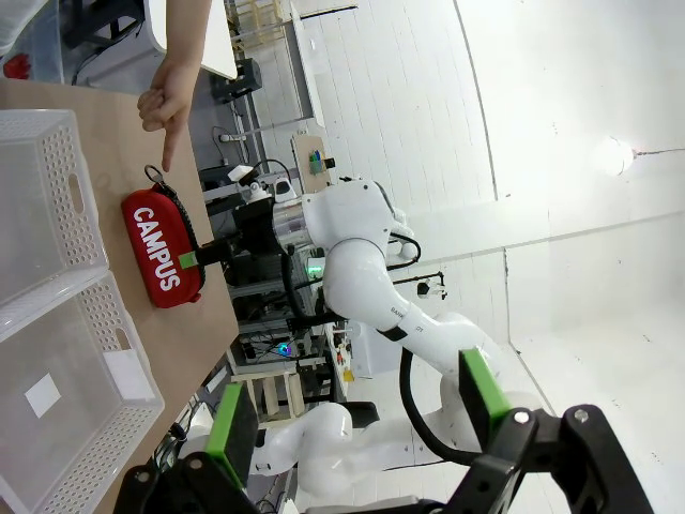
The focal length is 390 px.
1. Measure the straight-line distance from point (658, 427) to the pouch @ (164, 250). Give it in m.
3.84 m
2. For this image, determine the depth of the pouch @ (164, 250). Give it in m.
0.62 m
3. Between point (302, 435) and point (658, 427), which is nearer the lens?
Point (302, 435)
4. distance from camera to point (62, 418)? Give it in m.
0.37 m
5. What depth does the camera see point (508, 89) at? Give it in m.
3.66 m
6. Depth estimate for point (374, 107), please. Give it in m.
3.91 m
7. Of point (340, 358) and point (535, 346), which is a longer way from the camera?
Point (535, 346)
